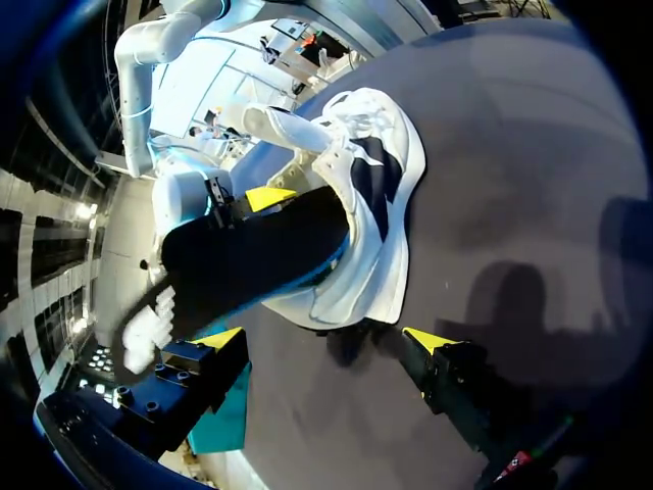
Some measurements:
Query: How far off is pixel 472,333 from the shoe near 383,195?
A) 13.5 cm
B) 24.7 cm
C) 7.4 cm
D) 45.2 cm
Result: A) 13.5 cm
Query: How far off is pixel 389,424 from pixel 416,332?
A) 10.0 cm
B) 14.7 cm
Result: B) 14.7 cm
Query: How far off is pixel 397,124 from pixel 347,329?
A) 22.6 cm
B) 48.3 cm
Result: A) 22.6 cm
